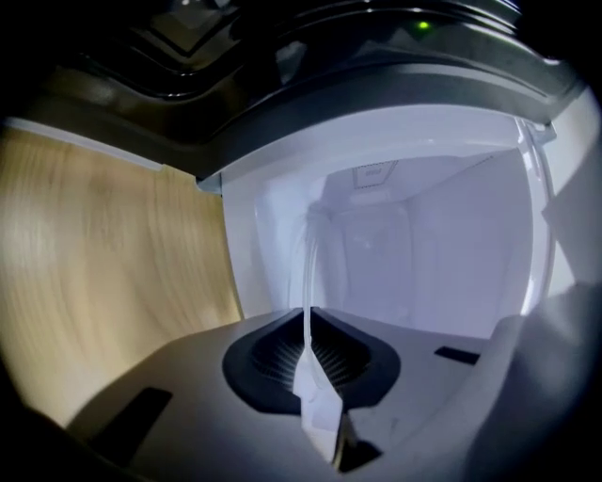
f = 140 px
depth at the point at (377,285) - 11.7 inches.
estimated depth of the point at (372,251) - 11.9 inches.
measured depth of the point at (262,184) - 3.2 inches.
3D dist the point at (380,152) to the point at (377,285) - 12.3 inches.
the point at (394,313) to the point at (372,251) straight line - 6.2 inches.
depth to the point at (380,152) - 2.4 inches.
